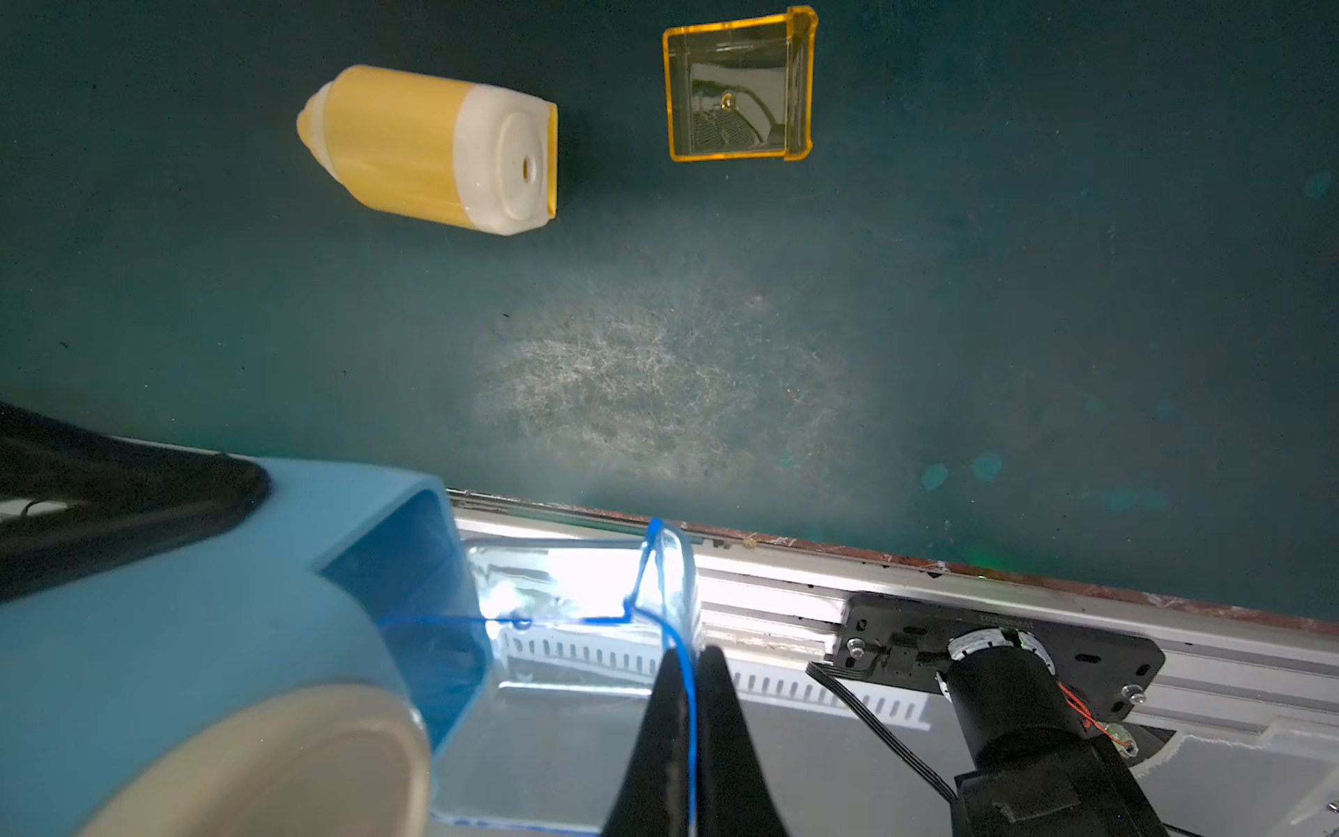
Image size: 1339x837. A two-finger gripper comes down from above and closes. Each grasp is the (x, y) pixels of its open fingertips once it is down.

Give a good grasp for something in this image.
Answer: [[434, 43], [446, 242]]

